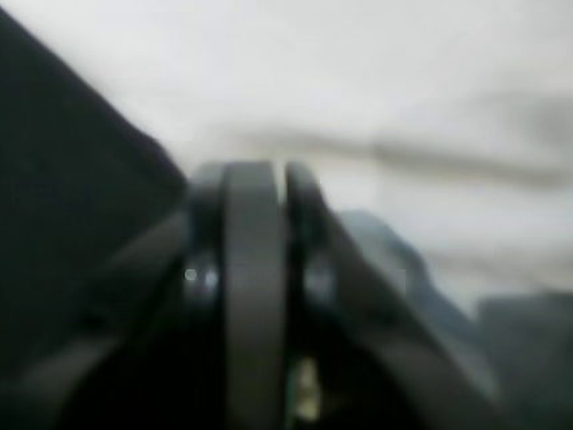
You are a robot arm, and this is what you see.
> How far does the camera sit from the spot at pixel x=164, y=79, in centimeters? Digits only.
17.8
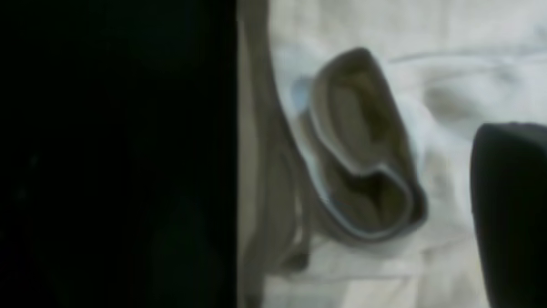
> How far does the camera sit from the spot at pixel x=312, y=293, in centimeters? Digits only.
15.3
